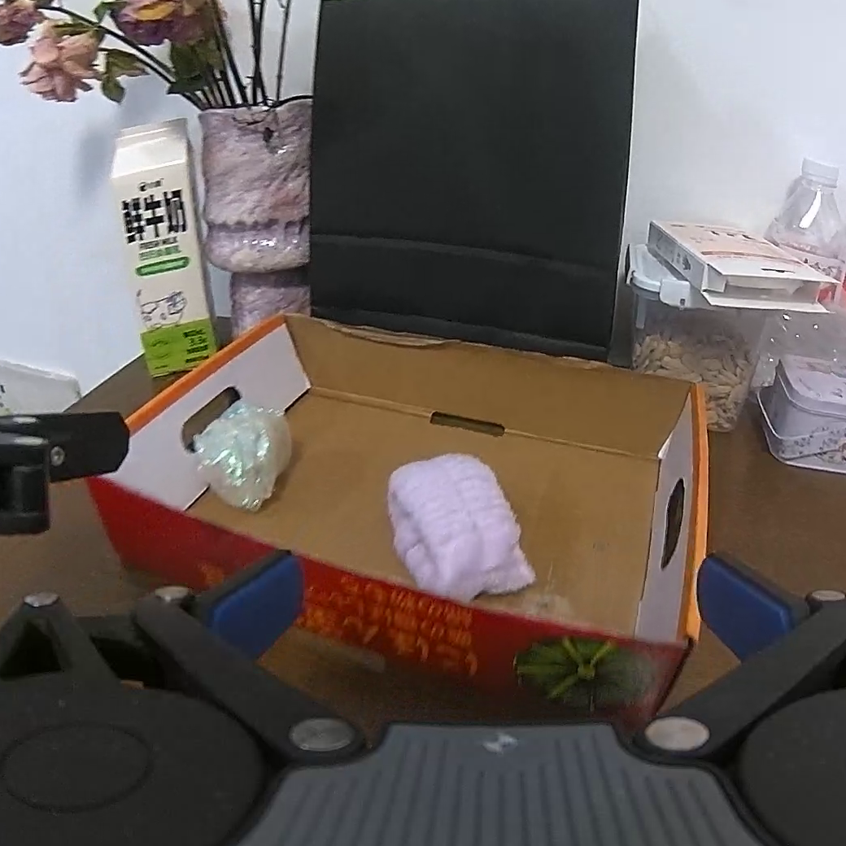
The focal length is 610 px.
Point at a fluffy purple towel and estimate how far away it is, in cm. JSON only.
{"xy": [452, 519], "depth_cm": 30.6}
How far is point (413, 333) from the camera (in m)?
0.44
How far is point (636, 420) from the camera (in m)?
0.42
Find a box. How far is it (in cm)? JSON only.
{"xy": [597, 453], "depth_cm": 43.9}
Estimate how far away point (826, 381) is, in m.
0.43
